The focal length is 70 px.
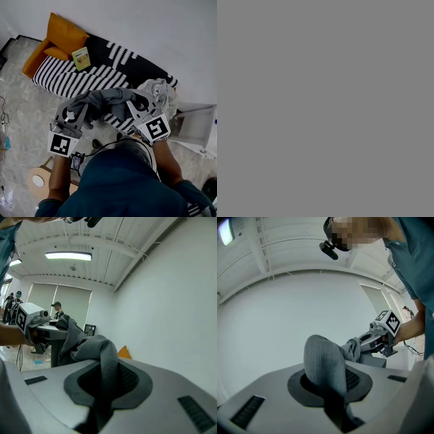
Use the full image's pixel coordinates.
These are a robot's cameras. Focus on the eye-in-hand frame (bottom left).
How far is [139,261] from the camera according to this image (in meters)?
1.219

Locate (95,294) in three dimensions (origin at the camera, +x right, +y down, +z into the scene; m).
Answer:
(-0.596, -1.344, 2.847)

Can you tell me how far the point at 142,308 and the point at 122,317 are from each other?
0.779m

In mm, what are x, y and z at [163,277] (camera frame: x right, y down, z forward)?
(698, -613, 631)

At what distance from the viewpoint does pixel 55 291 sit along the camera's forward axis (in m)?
2.644

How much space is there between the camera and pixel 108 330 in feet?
9.794

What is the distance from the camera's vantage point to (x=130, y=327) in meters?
1.292

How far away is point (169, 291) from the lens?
56.3 centimetres

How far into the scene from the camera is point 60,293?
2.711 m

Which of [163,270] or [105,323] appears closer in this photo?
[163,270]

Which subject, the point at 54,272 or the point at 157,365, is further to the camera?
the point at 54,272

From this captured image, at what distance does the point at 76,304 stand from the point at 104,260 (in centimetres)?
208.1

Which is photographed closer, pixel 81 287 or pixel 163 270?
pixel 163 270

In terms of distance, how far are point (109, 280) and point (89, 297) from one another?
3.642ft

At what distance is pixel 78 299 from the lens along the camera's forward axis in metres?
2.867

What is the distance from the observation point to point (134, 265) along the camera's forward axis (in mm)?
1290

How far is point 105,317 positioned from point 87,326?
0.895 meters

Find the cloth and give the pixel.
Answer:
(101,356)
